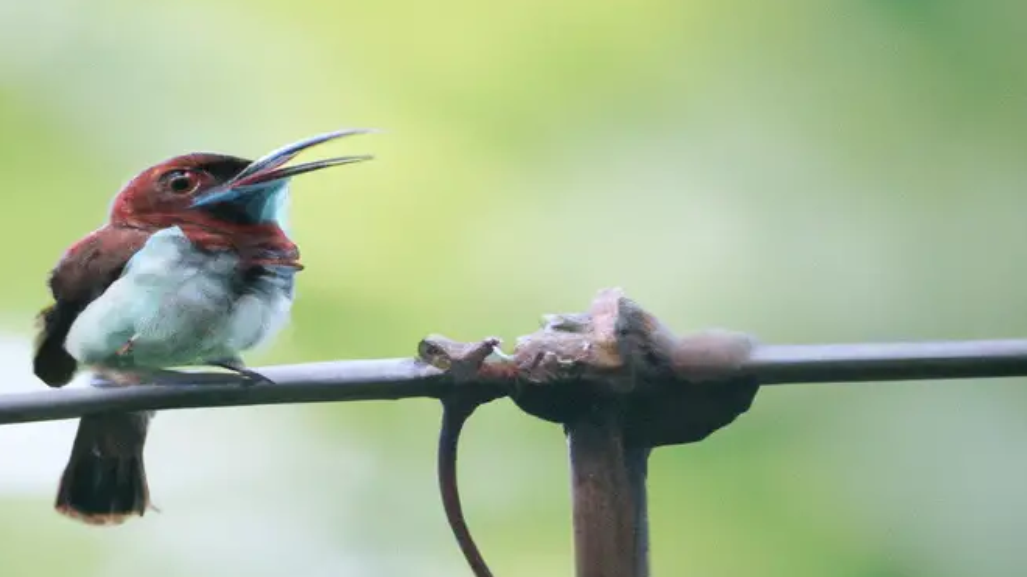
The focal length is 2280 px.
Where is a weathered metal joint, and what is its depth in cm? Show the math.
Pixel: (632, 375)
Edges: (514, 358), (757, 391)
Size in pixels = √((757 − 514)² + (391 − 358)²) = 245 px
Real size ≈ 6.7 cm
Distance from the camera = focal length × real size ÷ size in pixels = 2280 × 6.7 ÷ 245 = 62.4 cm
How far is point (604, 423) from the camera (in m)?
0.62
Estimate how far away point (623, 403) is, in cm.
62.4
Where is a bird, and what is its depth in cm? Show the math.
Pixel: (168, 299)
Edges: (56, 509), (338, 129)
Size in pixels = √((338 − 56)² + (509 − 129)²) = 473 px
Real size ≈ 18.0 cm
Distance from the camera = focal length × real size ÷ size in pixels = 2280 × 18.0 ÷ 473 = 86.8 cm
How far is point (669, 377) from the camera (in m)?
0.62
